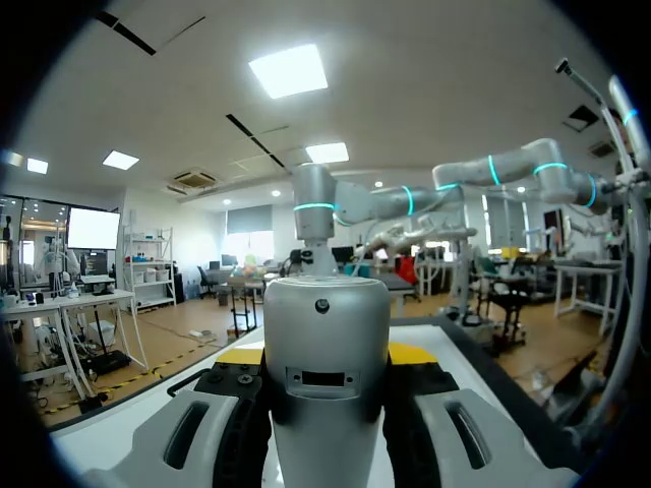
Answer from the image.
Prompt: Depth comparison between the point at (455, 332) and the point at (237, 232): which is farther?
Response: The point at (237, 232).

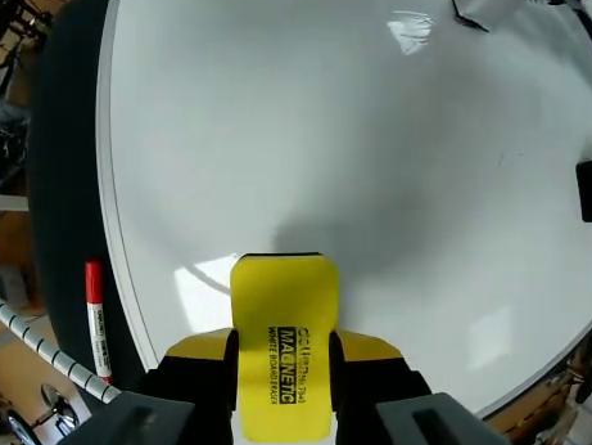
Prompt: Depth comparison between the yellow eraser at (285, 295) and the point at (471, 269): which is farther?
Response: The point at (471, 269).

